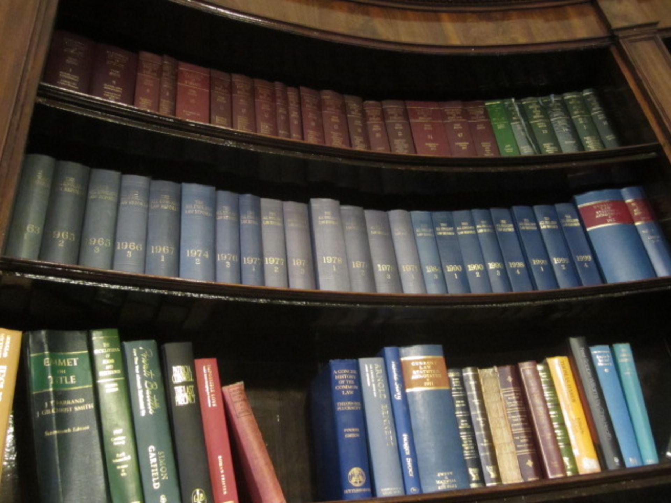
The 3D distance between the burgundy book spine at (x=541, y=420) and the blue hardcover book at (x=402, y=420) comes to 0.2 metres.
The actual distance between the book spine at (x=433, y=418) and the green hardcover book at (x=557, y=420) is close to 0.2 metres.
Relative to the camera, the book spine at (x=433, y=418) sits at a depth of 1.4 metres.
